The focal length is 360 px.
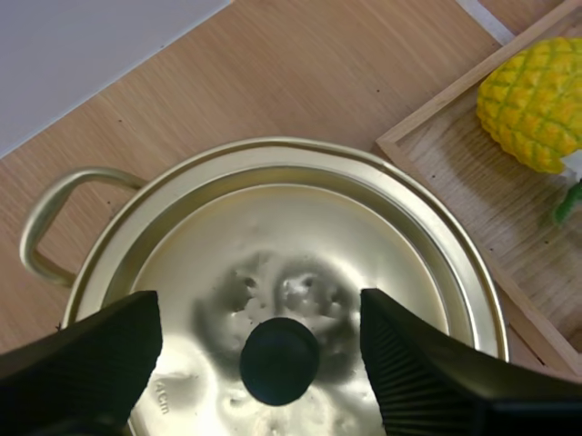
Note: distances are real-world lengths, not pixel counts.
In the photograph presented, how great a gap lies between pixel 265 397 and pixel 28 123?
0.787ft

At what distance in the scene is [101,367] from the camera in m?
0.084

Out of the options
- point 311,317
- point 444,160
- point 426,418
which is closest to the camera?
point 426,418

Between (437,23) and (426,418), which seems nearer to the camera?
(426,418)

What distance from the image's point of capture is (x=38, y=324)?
0.209m

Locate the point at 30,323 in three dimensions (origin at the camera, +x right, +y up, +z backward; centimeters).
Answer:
(-16.0, -6.4, -21.0)

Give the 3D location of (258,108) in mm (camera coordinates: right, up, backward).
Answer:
(-26, 72, -234)

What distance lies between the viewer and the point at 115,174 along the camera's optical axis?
0.472ft

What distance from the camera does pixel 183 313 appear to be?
0.458 feet

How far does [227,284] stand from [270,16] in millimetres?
199

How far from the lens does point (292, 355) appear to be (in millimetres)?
109

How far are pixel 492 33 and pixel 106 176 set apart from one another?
0.258 m

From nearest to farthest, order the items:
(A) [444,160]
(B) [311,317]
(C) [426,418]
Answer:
(C) [426,418] < (B) [311,317] < (A) [444,160]

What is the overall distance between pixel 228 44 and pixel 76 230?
15.8 cm

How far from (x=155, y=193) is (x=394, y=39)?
194mm

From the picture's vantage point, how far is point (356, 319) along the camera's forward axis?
0.443ft

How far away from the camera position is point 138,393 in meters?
0.101

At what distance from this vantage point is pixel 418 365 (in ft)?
0.238

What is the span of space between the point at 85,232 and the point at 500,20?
0.312 meters

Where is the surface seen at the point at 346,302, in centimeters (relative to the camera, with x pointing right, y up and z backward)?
(1.9, -3.3, -13.7)

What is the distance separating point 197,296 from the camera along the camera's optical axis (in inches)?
5.52

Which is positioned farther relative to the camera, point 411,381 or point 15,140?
point 15,140
